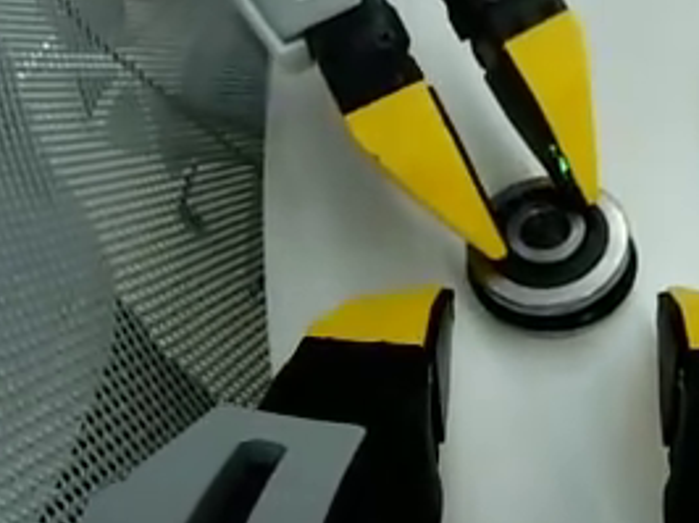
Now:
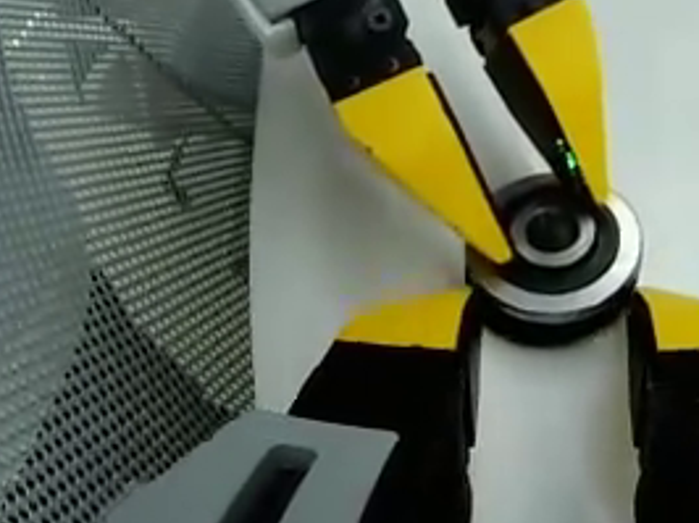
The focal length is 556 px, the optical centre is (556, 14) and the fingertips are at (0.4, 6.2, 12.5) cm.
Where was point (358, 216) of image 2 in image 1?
[370, 224]
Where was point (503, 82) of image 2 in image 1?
[501, 92]
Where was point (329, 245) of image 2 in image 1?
[344, 252]
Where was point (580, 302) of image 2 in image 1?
[571, 295]
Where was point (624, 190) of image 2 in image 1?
[612, 191]
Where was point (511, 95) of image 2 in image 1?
[509, 105]
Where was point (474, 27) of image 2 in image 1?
[474, 41]
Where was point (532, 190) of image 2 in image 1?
[527, 193]
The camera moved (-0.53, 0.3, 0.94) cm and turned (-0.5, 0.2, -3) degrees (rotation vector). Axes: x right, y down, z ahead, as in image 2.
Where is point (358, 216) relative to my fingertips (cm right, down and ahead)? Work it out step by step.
Match in image 1: (370, 224)
Lens distortion: too large to triangulate
Estimated depth ≈ 14.8 cm
Right of the camera ≈ -5.8 cm
Down from the camera ≈ 5.9 cm
Offset = (right, down, depth) - fingertips = (-5.8, 5.9, 14.8) - (0.4, 6.2, 12.5) = (-6.2, -0.3, 2.3) cm
If I closed now, would that point be between the fingertips? no
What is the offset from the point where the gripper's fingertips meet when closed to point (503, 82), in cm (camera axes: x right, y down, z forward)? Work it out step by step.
Match in image 1: (501, 92)
Lens distortion: small
With the camera's turn undone = (501, 92) rotated by (0.5, -0.2, 3) degrees = (495, 84)
Parallax in x = 495 - 503 = -8 px, too small to triangulate
Estimated depth ≈ 13.9 cm
Right of the camera = (x - centre x) * depth / focal length = (503 - 556) * 13.9 / 556 = -1.3 cm
Down from the camera = (y - centre y) * depth / focal length = (82 - 14) * 13.9 / 556 = 1.7 cm
Offset = (right, down, depth) - fingertips = (-1.3, 1.7, 13.9) - (0.4, 6.2, 12.5) = (-1.7, -4.5, 1.4) cm
If I closed now, would that point be between the fingertips? no
